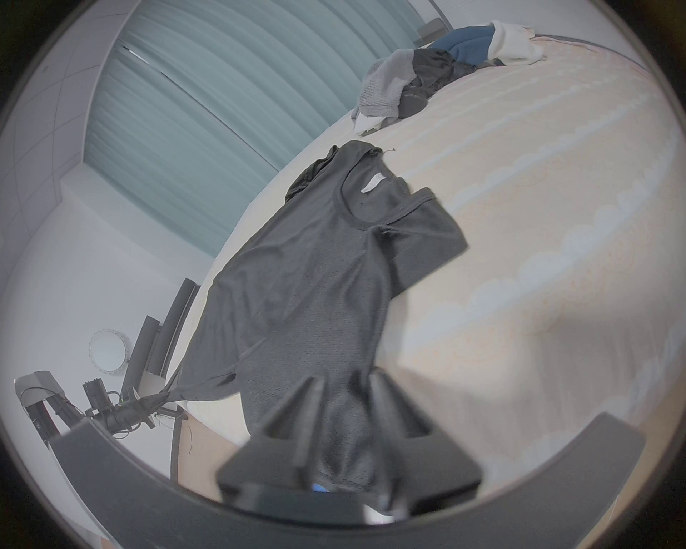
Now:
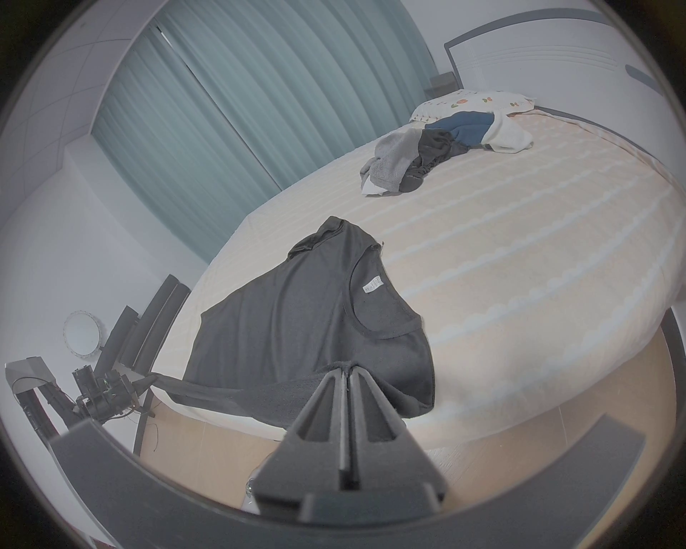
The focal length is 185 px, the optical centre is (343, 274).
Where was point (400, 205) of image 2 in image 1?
[405, 126]
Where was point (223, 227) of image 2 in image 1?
[230, 221]
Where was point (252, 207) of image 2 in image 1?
[254, 195]
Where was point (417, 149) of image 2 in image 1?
[412, 69]
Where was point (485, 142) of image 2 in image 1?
[491, 56]
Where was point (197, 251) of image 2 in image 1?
[209, 250]
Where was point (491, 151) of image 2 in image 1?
[502, 66]
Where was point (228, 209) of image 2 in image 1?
[231, 202]
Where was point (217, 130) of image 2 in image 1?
[204, 124]
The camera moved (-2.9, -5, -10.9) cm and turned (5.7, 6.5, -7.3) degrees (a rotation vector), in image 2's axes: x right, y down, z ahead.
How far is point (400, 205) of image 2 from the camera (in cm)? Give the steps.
Match in image 1: (405, 126)
Lens distortion: too large to triangulate
Depth ≈ 39.4 cm
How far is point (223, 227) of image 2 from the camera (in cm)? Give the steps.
Match in image 1: (230, 221)
Lens distortion: too large to triangulate
Depth ≈ 188.3 cm
